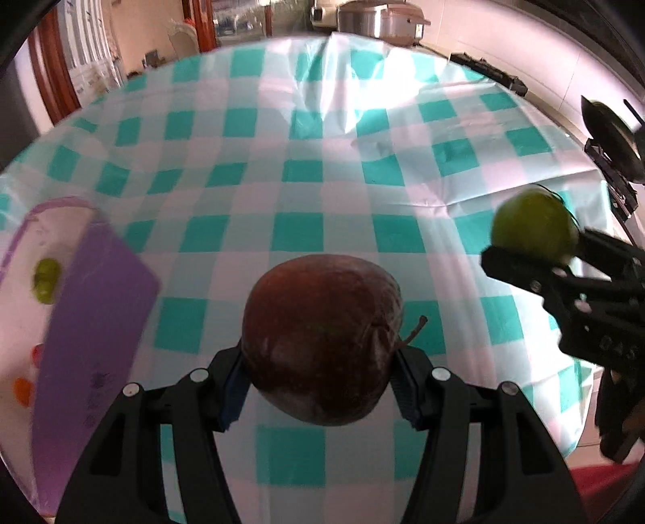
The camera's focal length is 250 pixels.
- Give me the depth of the surface at (167, 163). Report lengths in metres.
= 0.33
- Distance from camera: which is greater, the surface at (398, 373) or the surface at (119, 296)?
= surface at (119, 296)
- the depth at the surface at (414, 321), in metres?
= 0.21
- Need the closer of the surface at (319, 206) and the surface at (390, 332) to the camera.
= surface at (390, 332)
